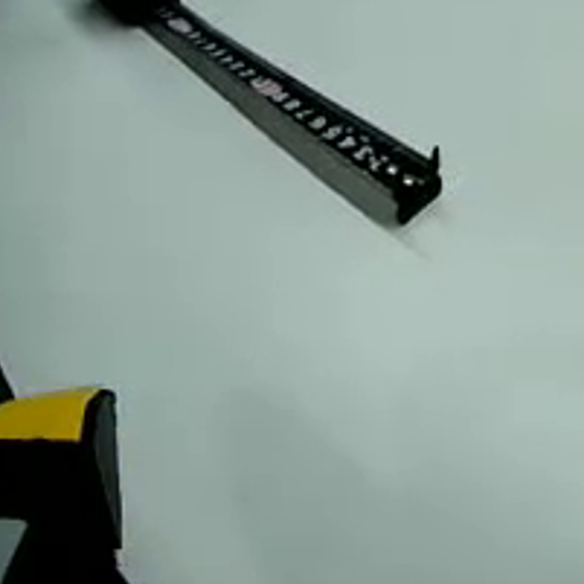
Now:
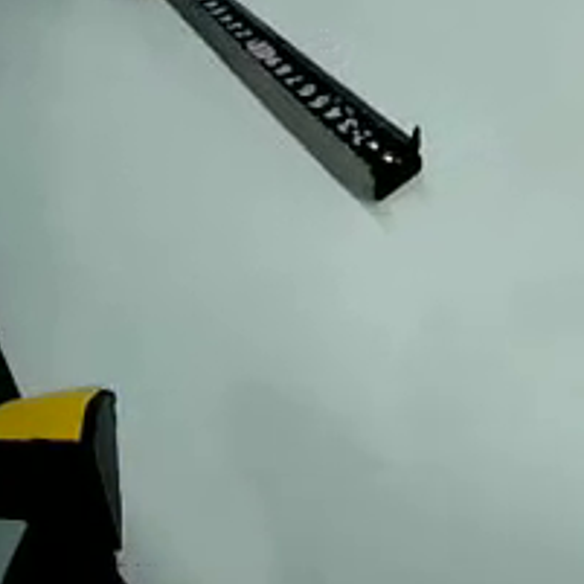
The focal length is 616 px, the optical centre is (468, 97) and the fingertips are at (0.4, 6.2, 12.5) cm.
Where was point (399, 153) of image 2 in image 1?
[419, 176]
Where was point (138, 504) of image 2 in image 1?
[138, 512]
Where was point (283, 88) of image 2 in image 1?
[293, 122]
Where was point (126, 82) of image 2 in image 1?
[128, 126]
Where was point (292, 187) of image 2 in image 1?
[304, 214]
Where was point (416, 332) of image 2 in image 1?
[429, 352]
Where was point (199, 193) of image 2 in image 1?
[211, 228]
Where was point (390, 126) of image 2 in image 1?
[408, 150]
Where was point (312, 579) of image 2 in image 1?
out of view
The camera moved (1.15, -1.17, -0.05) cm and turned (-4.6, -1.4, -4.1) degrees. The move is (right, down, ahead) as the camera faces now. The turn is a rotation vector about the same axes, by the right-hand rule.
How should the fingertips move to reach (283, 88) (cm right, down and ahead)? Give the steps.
Match in image 1: (293, 122)
Lens distortion: small
Corrected for the turn = (293, 122) rotated by (4.6, 1.4, 4.1) degrees = (309, 61)
Shift in y = 61 − 88 = -27 px
Pixels from centre = 61 − 97 = -36 px
Depth = (focal length × move down − pixels from centre × move ahead) ÷ shift = (616 × (-1.17) − (-36) × (-0.05)) ÷ (-27) = (-720.72 − 1.8) ÷ (-27) = -722.52 ÷ (-27) = 26.8 cm
Right of the camera ≈ -8.3 cm
Down from the camera ≈ -0.4 cm
From the fingertips = (right, down, depth) − fingertips = (-8.3, -0.4, 26.8) − (0.4, 6.2, 12.5) = (-8.7, -6.6, 14.3) cm
Between the fingers? no
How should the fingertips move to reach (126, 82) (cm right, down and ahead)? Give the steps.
Match in image 1: (128, 126)
Lens distortion: too large to triangulate
Estimated depth ≈ 28.1 cm
Right of the camera ≈ -17.5 cm
Down from the camera ≈ -0.7 cm
From the fingertips = (right, down, depth) − fingertips = (-17.5, -0.7, 28.1) − (0.4, 6.2, 12.5) = (-17.9, -6.9, 15.6) cm
Between the fingers? no
